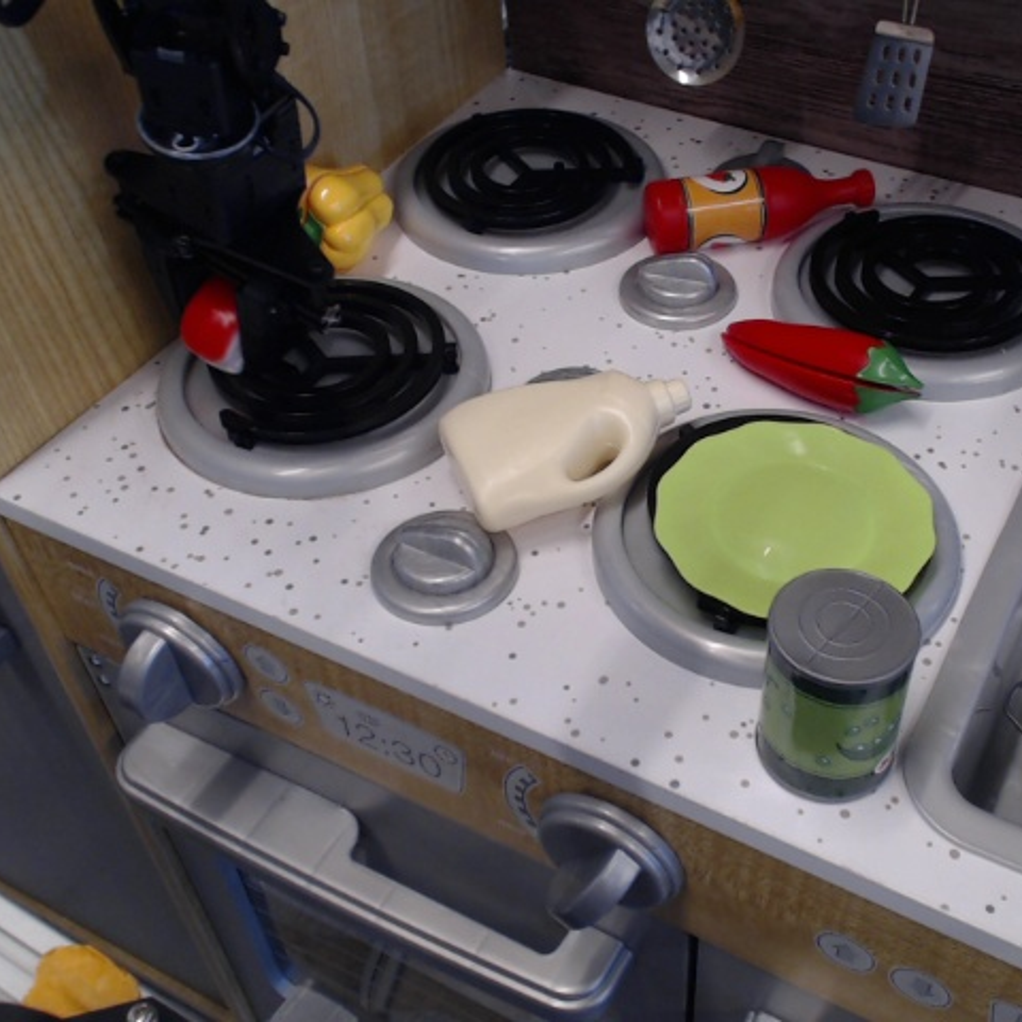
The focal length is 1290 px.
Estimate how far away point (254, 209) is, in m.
0.47
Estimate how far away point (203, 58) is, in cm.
40.6
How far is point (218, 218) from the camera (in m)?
0.46
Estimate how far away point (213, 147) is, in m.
0.43
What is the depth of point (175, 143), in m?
0.43
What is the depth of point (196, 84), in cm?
41.2
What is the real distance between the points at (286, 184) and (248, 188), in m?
0.02
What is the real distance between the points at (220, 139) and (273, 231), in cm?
5.0
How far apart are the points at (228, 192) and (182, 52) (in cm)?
5.6
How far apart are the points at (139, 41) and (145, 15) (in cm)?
1.3
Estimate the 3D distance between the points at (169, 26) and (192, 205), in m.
0.07
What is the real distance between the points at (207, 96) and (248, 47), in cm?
2.2
